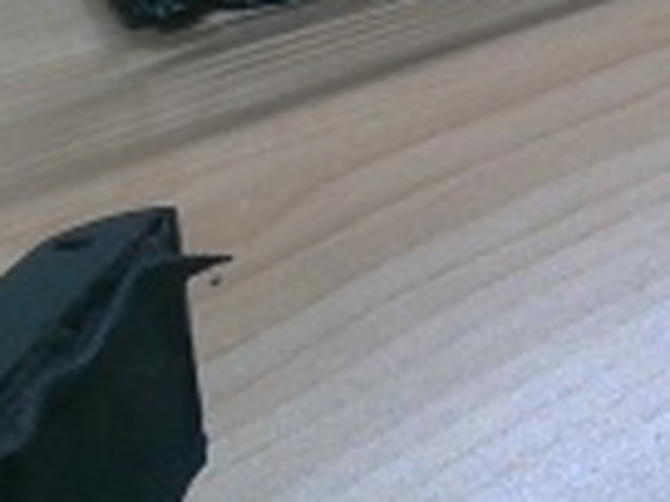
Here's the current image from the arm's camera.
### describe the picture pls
A blurry close-up of a light wood-grain surface, with a dark gripper-like part coming in from the lower left and part of a dark object cut off at the top.

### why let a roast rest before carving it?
Resting lets the juices settle back into the meat so fewer run out when you cut it.

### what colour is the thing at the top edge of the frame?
Black or very dark

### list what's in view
A wood-grain surface, a dark angular part at the lower left with a thin pointed tip, and a dark object at the top edge.

### Is the pale wooden table at x=667, y=120 at a shallower depth than the point at x=559, y=470? Yes or no?
No

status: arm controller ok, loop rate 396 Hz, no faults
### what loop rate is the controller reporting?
396 Hz

